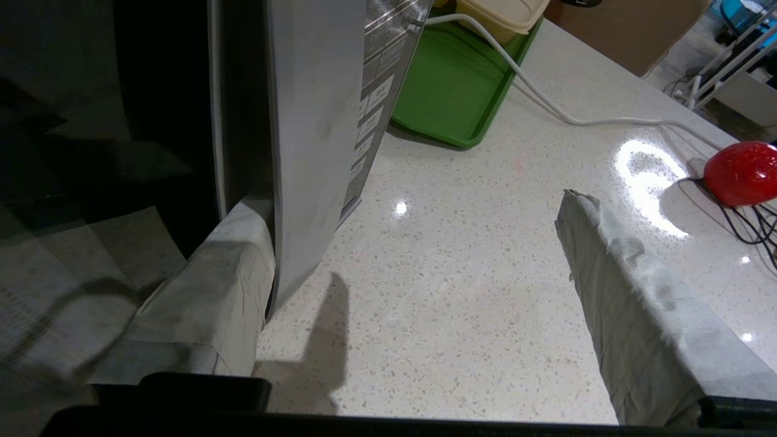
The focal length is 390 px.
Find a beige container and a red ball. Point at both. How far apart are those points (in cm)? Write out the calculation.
Beige container: pixel (508, 17), depth ≈ 45.8 cm
Red ball: pixel (740, 170), depth ≈ 45.5 cm
Offset in the image plane ≈ 32.8 cm
Depth offset = 45.8 − 45.5 = 0.3 cm
Total distance = √(offset in the image plane² + depth offset²) = √(32.8² + 0.3²) = 32.8 cm
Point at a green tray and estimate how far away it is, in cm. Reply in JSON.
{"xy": [459, 73], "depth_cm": 43.4}
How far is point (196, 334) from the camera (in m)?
0.071
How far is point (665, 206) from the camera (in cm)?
44.5
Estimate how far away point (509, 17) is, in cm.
45.9
